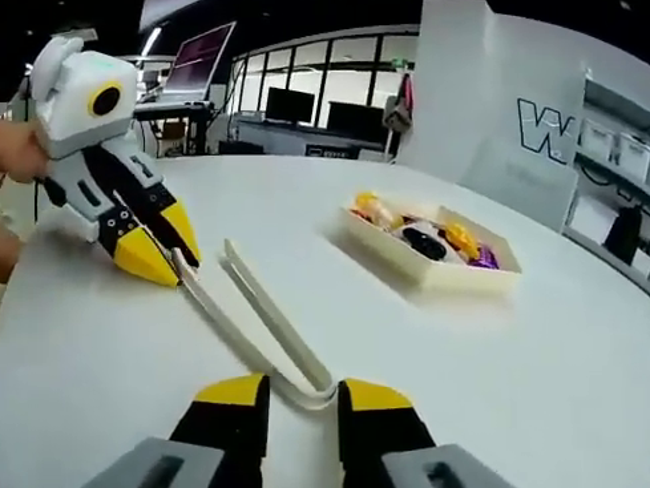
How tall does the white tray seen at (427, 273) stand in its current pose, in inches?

1.3

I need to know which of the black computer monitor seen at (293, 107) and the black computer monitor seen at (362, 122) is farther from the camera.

black computer monitor seen at (362, 122)

